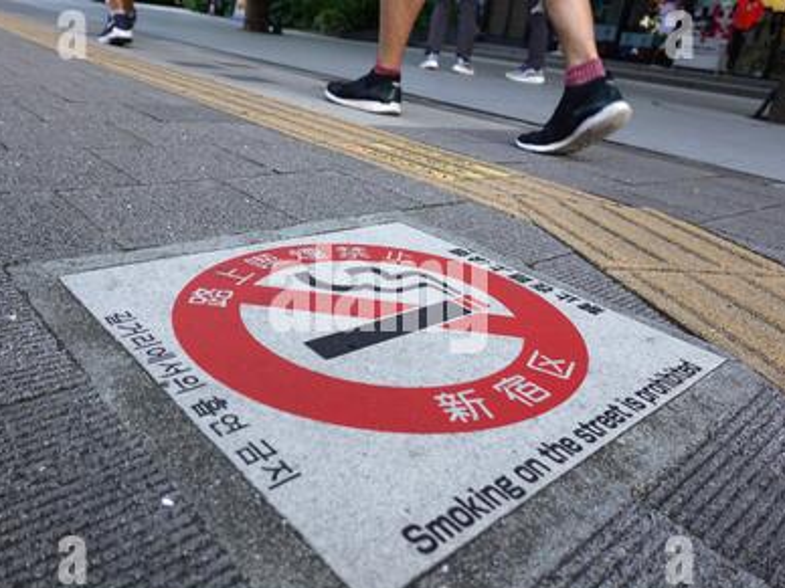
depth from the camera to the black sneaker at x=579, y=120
182.6 centimetres

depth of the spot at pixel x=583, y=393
84.9 centimetres

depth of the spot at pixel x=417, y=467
72.3 centimetres

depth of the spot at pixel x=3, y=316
87.5 centimetres

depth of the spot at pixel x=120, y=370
80.8 centimetres

